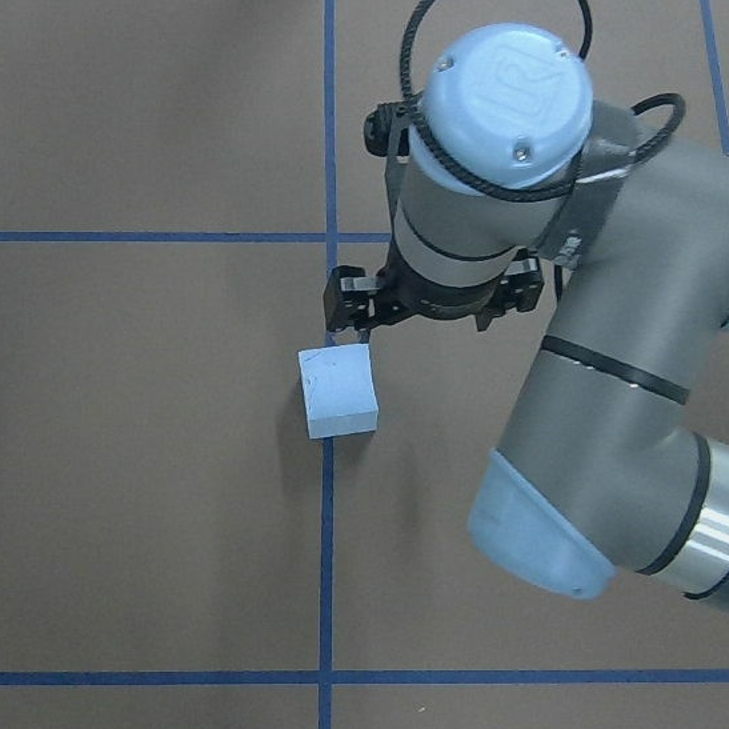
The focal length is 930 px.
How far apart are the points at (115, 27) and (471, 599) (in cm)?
68.2
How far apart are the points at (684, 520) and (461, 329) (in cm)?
44.9
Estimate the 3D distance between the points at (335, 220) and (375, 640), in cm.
39.1
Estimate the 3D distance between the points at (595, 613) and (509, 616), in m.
0.072
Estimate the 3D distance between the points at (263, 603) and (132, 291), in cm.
31.6
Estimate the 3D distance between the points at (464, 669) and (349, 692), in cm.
9.5
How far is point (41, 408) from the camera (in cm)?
83.3
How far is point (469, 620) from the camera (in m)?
0.773
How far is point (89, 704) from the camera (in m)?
0.749
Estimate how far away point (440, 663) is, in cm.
76.4
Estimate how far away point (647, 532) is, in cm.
43.3
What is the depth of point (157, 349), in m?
0.859
